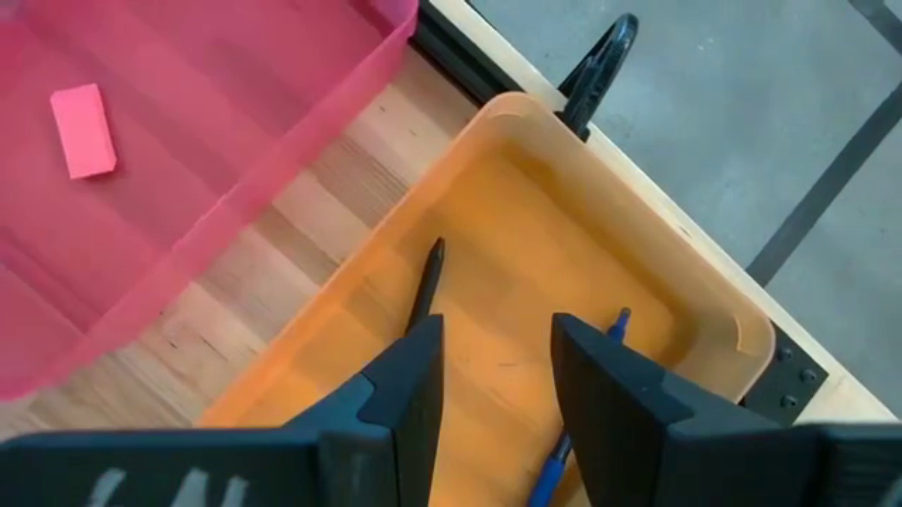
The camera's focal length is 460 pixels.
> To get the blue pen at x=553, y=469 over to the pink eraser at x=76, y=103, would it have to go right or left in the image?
Left
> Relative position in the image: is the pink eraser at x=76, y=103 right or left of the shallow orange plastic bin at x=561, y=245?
Left
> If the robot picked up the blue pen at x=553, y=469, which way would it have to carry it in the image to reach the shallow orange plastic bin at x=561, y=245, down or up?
Up
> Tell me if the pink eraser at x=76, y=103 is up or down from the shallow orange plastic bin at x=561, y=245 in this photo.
Up
